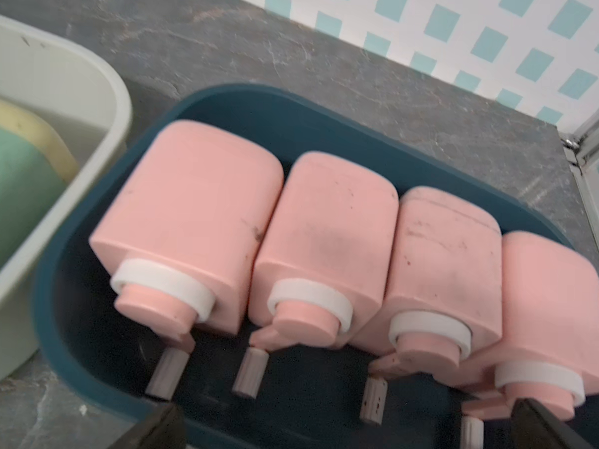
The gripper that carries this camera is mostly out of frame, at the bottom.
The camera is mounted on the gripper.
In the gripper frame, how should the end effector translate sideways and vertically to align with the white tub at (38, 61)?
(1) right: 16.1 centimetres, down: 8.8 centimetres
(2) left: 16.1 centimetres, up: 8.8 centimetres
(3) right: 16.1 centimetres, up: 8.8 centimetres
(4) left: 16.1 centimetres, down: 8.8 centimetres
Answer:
(2)
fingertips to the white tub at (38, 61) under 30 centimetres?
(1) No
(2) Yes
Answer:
(2)
